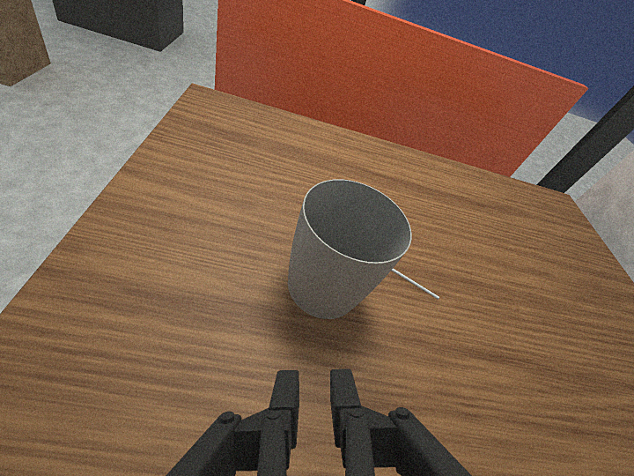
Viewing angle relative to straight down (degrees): 44°
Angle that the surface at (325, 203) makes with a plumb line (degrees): 3°
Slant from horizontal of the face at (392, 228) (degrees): 88°
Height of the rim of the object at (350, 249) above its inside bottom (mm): 93 mm
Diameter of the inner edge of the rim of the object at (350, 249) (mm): 87 mm
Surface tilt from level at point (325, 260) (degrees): 89°
